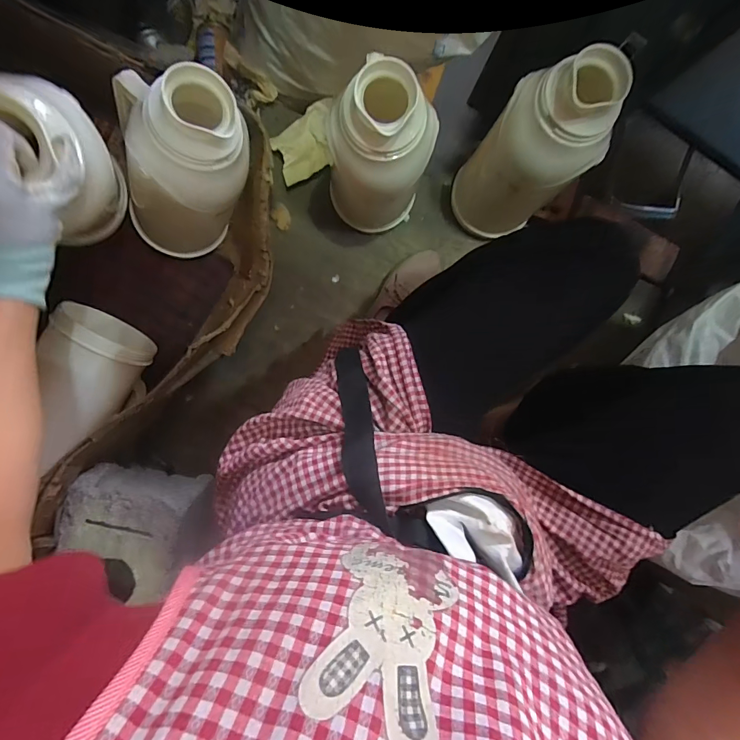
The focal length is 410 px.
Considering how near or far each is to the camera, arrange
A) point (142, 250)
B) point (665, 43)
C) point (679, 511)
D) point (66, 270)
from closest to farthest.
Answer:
point (679, 511) < point (665, 43) < point (66, 270) < point (142, 250)

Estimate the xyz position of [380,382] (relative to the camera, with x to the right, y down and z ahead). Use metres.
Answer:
(0.011, 0.013, 0.414)

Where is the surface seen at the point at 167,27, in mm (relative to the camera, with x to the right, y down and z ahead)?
(-399, -675, 817)

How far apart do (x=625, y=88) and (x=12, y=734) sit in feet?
2.344

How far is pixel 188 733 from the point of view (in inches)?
5.42

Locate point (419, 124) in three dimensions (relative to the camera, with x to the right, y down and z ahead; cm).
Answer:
(6.0, -30.0, 50.6)

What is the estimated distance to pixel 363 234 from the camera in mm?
819

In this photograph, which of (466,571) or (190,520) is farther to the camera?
(190,520)

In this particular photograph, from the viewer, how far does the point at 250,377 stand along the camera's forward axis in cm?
84.9

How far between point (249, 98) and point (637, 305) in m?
0.870

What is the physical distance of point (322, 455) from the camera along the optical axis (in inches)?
15.20

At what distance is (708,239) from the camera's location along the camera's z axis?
2.938 feet

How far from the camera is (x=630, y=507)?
527 mm

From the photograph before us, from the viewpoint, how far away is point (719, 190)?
2.913 ft

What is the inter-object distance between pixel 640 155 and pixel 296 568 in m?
1.103

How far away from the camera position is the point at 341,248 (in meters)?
0.825

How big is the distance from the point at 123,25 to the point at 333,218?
52.0 centimetres

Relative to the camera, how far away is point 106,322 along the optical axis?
0.757 metres

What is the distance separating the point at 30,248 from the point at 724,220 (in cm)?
119.0

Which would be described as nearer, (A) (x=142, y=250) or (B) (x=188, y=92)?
(B) (x=188, y=92)

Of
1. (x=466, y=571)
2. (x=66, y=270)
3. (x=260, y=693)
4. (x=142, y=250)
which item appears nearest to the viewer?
(x=260, y=693)

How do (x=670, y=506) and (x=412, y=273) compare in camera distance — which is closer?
(x=670, y=506)

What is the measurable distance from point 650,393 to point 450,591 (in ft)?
1.460
